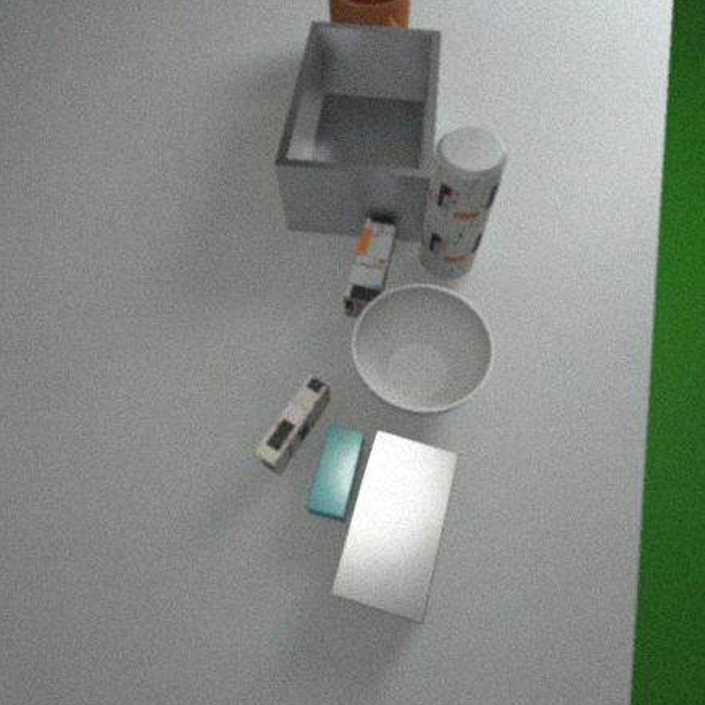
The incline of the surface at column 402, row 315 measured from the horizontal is 59°.
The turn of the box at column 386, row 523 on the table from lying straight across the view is 73°.
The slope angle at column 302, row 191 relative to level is 90°.
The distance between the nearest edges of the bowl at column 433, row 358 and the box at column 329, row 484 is 1.0 in.
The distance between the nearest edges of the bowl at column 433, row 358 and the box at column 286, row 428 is 1.0 in.
